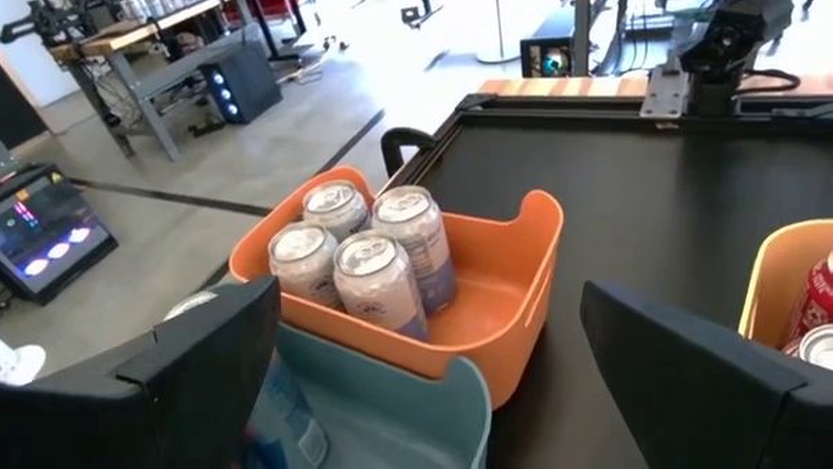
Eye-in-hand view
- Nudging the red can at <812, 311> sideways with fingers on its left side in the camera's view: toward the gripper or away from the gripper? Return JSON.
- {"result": "away from the gripper"}
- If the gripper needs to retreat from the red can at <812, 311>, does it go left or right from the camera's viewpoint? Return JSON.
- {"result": "left"}
